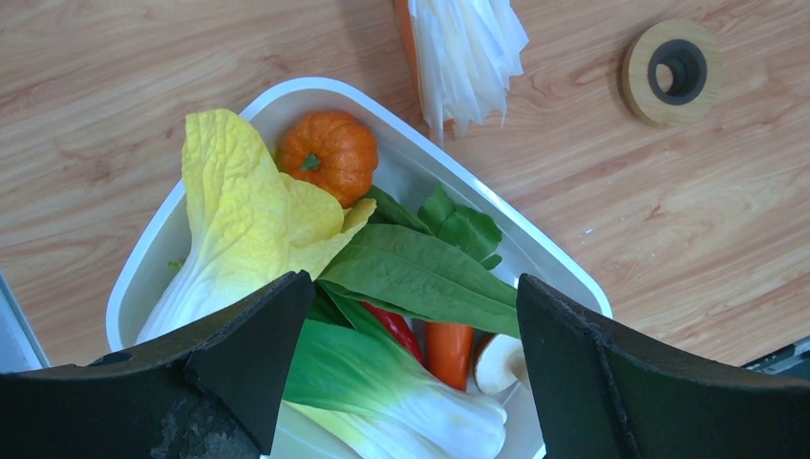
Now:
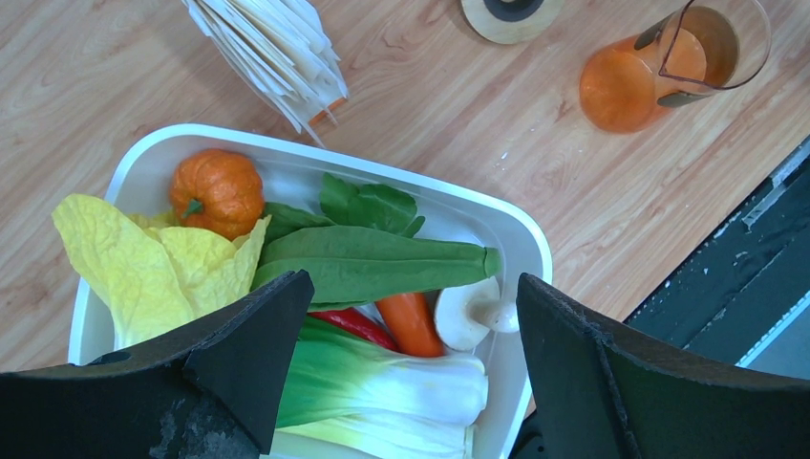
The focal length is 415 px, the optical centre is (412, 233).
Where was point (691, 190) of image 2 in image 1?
[726, 329]
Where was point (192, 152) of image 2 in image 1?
[327, 108]
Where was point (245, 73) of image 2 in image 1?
[427, 64]
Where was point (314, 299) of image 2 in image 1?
[388, 301]
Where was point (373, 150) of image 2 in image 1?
[479, 175]
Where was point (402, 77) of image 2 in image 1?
[533, 121]
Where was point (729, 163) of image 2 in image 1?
[767, 318]
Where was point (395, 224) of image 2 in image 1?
[473, 254]
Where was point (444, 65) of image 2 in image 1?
[573, 127]
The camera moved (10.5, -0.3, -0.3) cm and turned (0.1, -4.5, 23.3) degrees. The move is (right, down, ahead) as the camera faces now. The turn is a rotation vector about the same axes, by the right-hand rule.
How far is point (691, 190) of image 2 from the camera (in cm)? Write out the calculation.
Same point in image 1: (726, 329)
Lens distortion: small
Without the rotation = (726, 329) rotated by (-0.1, 4.5, -23.3) degrees = (794, 188)
Parallax in x = 794 - 691 = 103 px
Pixels from centre = 794 - 412 = 382 px
Depth = (focal length * move right - pixels from centre * move ahead) / parallax = (415 * 10.5 - 382 * (-0.3)) / 103 = (4357.5 - (-114.6)) / 103 = 4472.1 / 103 = 43.4 cm
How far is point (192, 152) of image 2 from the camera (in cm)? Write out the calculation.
Same point in image 1: (327, 108)
Lens distortion: small
Without the rotation = (327, 108) rotated by (-0.1, 4.5, -23.3) degrees = (318, 147)
Parallax in x = 318 - 192 = 126 px
Pixels from centre = 318 - 412 = -94 px
Depth = (focal length * move right - pixels from centre * move ahead) / parallax = (415 * 10.5 - (-94) * (-0.3)) / 126 = (4357.5 - 28.2) / 126 = 4329.3 / 126 = 34.4 cm
